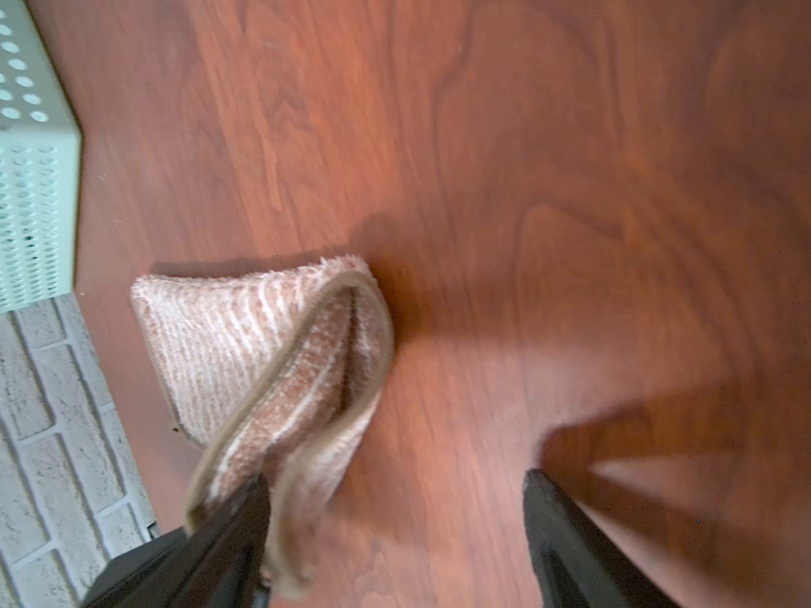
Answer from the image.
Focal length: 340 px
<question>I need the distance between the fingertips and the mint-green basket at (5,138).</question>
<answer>From the fingertips, the distance to the mint-green basket comes to 37.1 centimeters.</answer>
